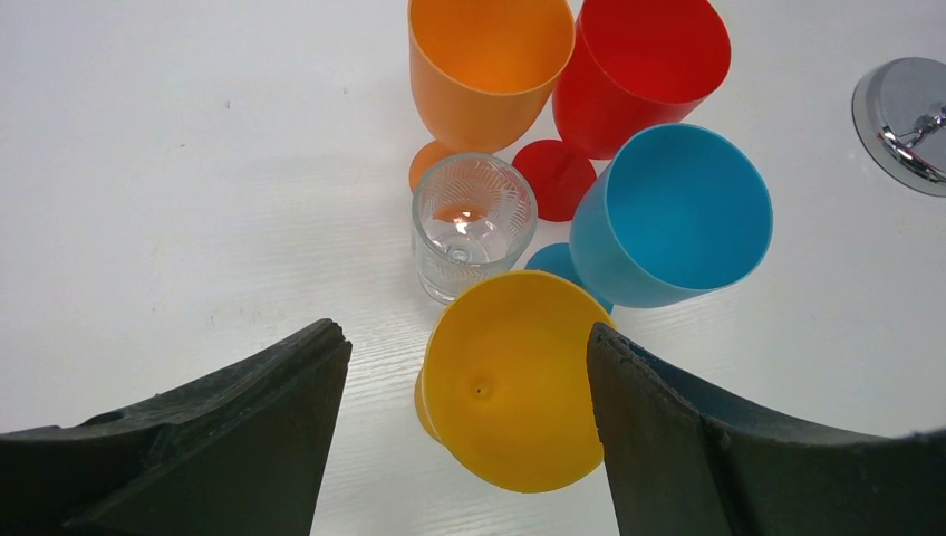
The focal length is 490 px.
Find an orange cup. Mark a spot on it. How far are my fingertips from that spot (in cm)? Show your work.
Where the fingertips would meet: at (464, 327), depth ≈ 14.9 cm
Orange cup: at (491, 45), depth ≈ 28.6 cm
Forward = object depth − fingertip depth = 28.6 − 14.9 = 13.7 cm
Right of the fingertips ≈ 1.2 cm
Down from the fingertips ≈ -15.2 cm
Straight-line distance = √(forward² + right² + down²) = √(13.7² + 1.2² + (-15.2)²) = 20.5 cm
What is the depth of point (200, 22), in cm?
39.4
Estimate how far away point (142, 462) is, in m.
0.062
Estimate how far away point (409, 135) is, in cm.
39.3
